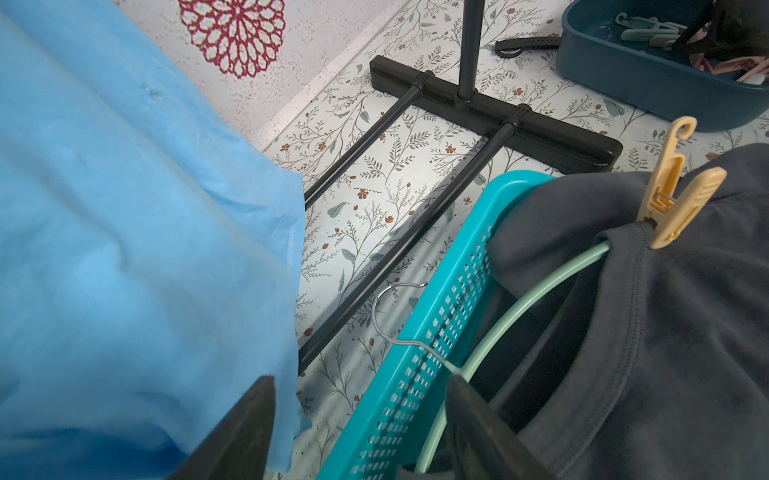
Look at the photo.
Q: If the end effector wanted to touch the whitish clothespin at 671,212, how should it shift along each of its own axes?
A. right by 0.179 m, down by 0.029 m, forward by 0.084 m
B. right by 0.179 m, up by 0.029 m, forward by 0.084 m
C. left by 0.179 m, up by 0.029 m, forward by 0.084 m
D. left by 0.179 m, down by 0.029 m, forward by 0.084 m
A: B.
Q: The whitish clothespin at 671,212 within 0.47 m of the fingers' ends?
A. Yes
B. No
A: A.
